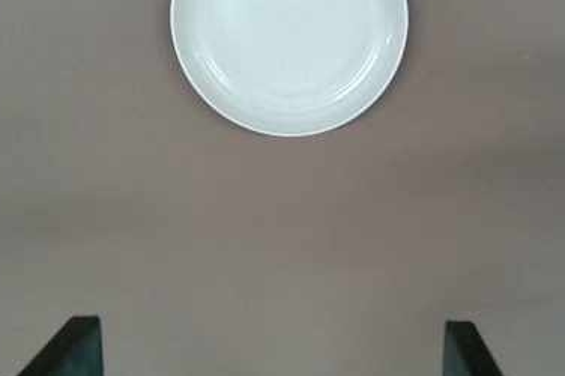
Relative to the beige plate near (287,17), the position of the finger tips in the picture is lower.
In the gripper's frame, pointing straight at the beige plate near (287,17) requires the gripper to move up.
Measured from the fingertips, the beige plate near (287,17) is 373 mm away.
